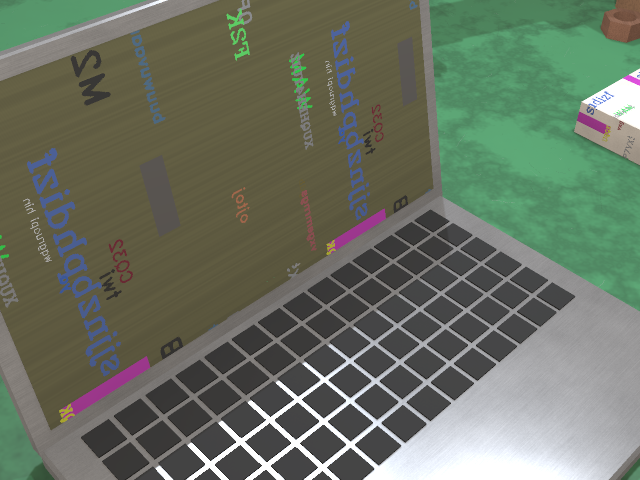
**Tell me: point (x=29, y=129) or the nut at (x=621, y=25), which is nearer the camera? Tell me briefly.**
Point (x=29, y=129), it seems.

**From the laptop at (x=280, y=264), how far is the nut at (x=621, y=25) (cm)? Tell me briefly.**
45.3 cm

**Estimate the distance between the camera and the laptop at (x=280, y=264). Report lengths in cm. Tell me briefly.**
Somewhere near 47.4 cm.

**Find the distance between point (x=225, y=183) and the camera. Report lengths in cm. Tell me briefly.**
About 42.8 cm from the camera.

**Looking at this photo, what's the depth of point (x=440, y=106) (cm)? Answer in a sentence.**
Point (x=440, y=106) sits about 66.9 cm away.

